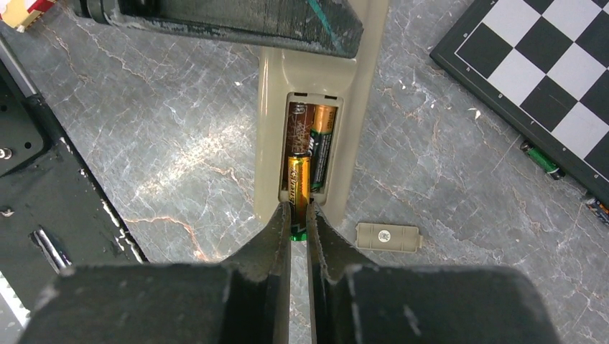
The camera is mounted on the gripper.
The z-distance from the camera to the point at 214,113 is 285 mm.
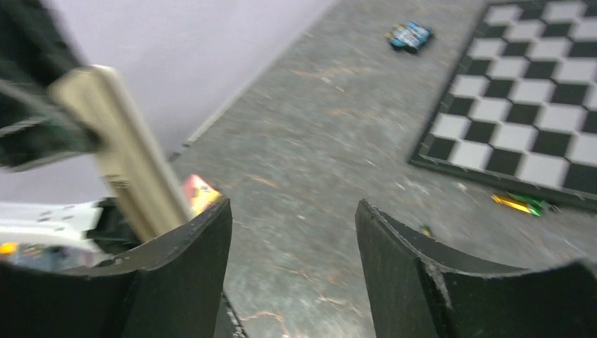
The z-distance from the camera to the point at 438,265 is 70 mm.
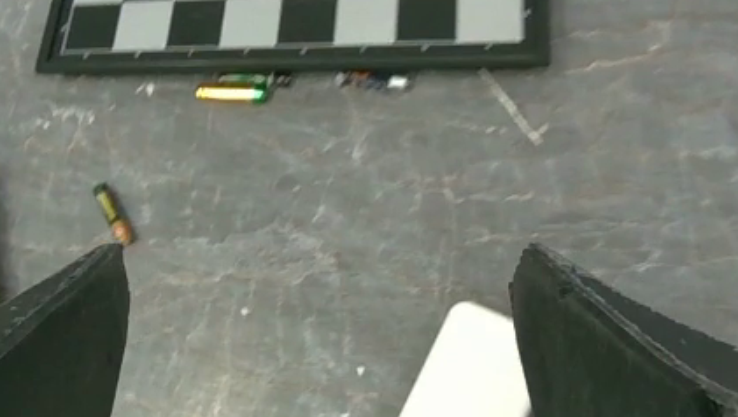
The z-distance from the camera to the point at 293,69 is 442 mm.
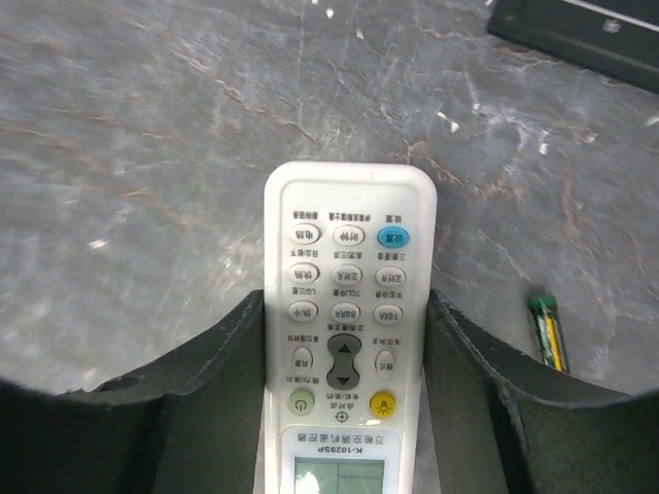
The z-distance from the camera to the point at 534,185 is 152 mm.
